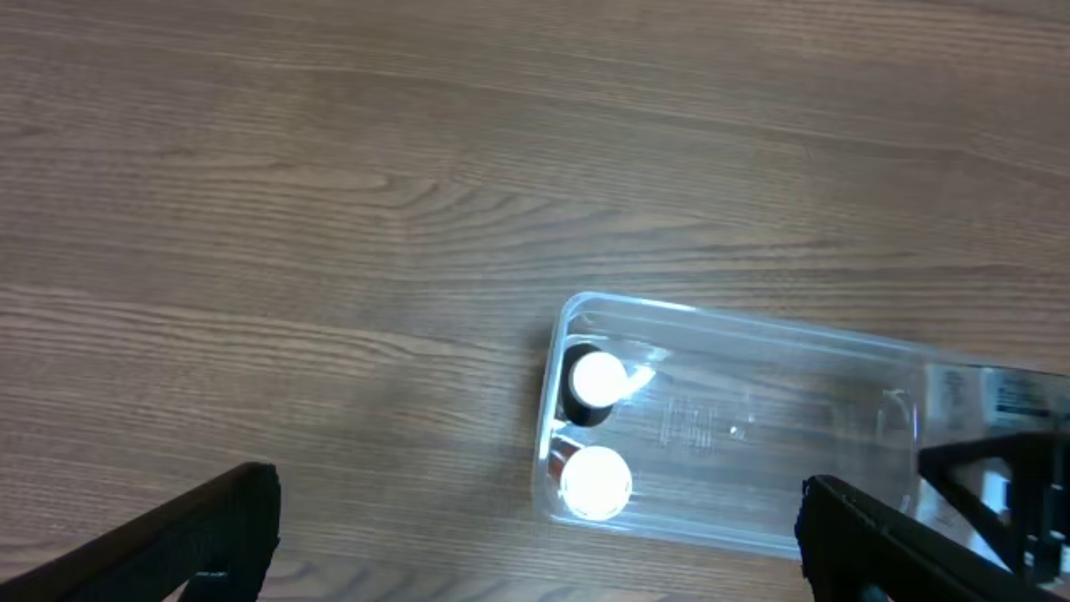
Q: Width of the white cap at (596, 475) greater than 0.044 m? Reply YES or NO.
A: NO
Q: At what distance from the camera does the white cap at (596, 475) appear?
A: 0.257 m or so.
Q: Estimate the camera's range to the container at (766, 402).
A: About 0.419 m.
